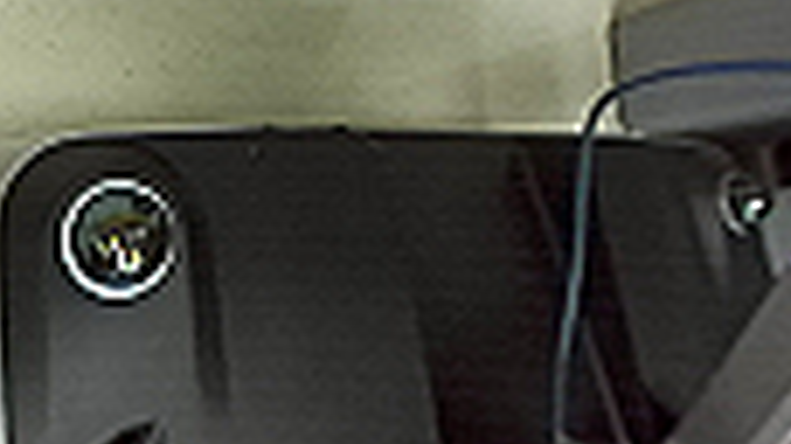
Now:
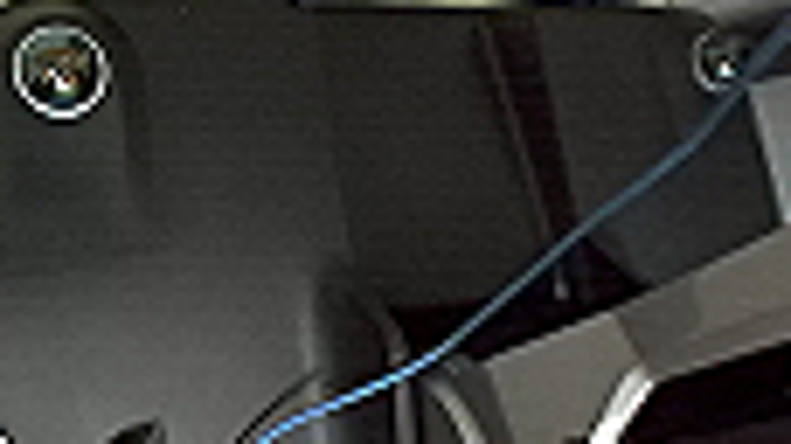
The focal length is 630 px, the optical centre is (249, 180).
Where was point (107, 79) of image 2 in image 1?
[177, 245]
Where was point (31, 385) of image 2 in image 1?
out of view
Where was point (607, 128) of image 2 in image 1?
[656, 273]
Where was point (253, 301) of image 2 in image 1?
out of view
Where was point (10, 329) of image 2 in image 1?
out of view
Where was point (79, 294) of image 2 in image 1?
out of view
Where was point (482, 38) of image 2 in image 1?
[523, 170]
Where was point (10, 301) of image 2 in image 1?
out of view
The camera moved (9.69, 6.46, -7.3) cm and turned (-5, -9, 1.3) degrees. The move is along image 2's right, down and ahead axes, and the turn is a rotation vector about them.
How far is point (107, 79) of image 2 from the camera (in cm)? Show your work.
In image 1: (177, 245)
Lens distortion: small
Without the rotation = (177, 245) rotated by (5, 9, -1.3) degrees = (277, 190)
Parallax in x = 277 − 107 = 170 px
Pixels from centre = 277 − 249 = 28 px
Depth = (focal length × move right − pixels from centre × move ahead) ÷ parallax = (630 × 9.69 − 28 × (-7.3)) ÷ 170 = (6104.7 − (-204.4)) ÷ 170 = 6309.1 ÷ 170 = 37.1 cm
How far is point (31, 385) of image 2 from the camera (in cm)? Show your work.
In image 1: out of view, so can't triangulate
Depth by eye ≈ 34.7 cm
